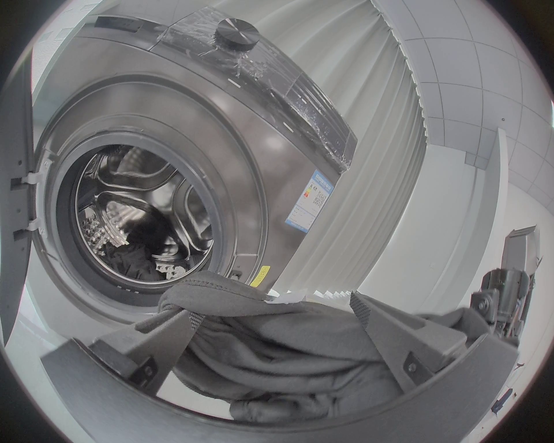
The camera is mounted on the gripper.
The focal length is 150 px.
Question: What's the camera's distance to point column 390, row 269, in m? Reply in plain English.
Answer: From where the picture was taken, point column 390, row 269 is about 1.853 metres away.

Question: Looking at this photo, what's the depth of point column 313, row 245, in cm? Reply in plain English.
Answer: Point column 313, row 245 has a depth from the camera of 102.2 centimetres.

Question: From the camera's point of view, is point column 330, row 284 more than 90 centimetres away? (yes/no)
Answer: Yes.

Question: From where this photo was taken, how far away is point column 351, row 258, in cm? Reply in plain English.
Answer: The depth of point column 351, row 258 is 144.9 centimetres.

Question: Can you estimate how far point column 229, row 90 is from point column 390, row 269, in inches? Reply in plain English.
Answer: In the real scene, point column 390, row 269 and point column 229, row 90 are separated by 103.1 inches, point to point.

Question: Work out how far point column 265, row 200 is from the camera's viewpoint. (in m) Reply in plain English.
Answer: The distance from the camera to point column 265, row 200 is 0.232 metres.

